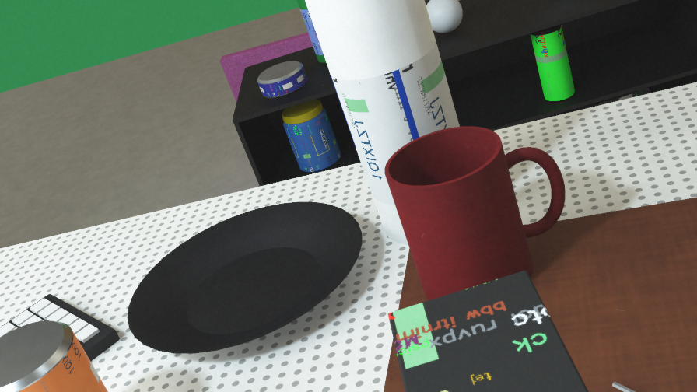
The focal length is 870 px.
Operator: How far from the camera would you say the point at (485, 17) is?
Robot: about 60.6 inches
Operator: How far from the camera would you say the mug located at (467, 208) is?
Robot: about 23.2 inches
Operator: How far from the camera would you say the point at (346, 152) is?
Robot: about 63.3 inches
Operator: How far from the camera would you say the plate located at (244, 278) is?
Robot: about 30.0 inches
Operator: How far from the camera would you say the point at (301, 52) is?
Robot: about 66.7 inches
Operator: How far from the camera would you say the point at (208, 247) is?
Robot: about 31.9 inches
